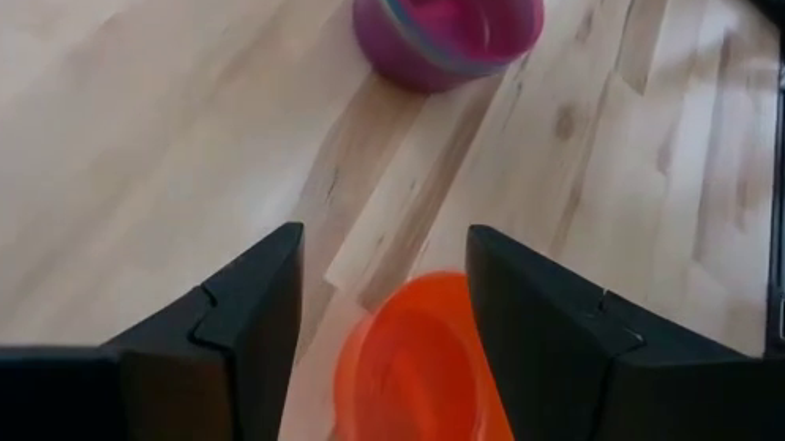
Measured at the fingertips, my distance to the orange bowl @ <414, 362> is 21 centimetres.
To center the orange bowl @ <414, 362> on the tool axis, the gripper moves 3 centimetres right and 15 centimetres down.
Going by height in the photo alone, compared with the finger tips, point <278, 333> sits lower.
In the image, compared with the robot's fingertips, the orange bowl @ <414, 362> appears lower.
